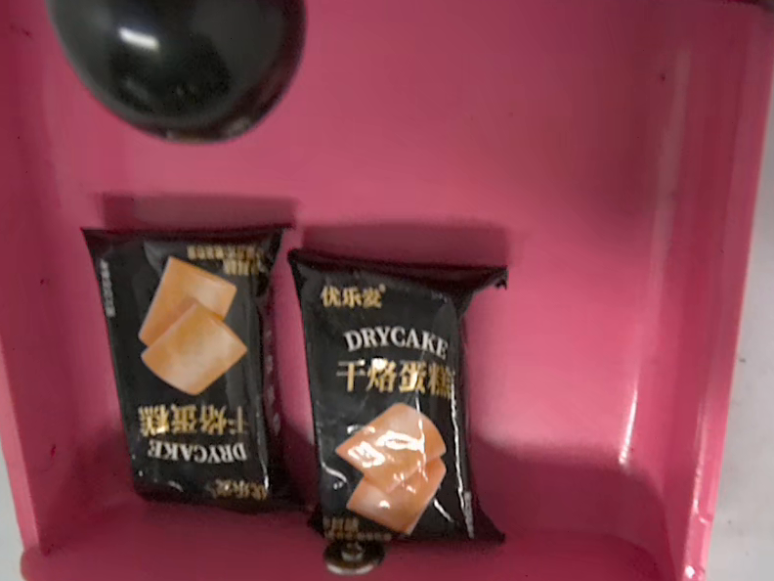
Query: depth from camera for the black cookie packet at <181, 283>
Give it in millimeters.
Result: approximately 169 millimeters
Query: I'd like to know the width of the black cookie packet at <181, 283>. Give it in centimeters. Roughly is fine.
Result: approximately 4 centimeters
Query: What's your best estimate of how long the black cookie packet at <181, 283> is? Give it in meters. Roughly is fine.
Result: approximately 0.07 meters
